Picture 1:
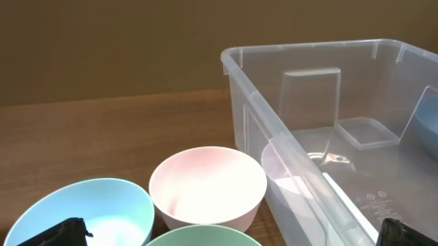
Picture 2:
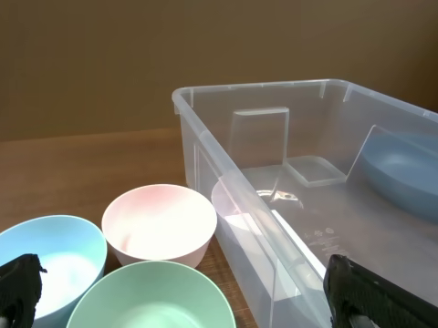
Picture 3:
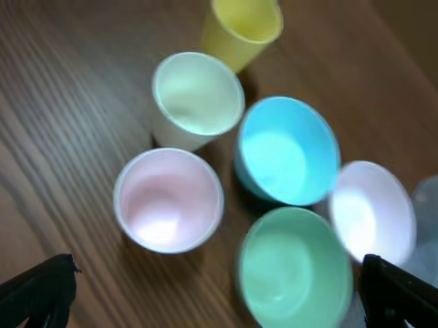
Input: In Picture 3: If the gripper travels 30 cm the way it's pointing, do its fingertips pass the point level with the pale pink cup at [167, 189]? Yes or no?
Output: yes
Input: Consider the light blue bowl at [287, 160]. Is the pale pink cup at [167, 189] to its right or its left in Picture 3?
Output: left
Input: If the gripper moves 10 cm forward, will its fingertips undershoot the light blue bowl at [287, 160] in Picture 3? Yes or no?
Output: yes
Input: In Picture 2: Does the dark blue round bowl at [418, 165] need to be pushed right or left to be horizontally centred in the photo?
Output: left
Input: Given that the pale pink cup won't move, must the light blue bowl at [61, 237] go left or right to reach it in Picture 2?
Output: right
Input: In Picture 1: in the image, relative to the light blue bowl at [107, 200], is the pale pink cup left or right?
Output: right
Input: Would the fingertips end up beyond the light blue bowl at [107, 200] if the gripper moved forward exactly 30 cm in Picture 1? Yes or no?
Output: yes
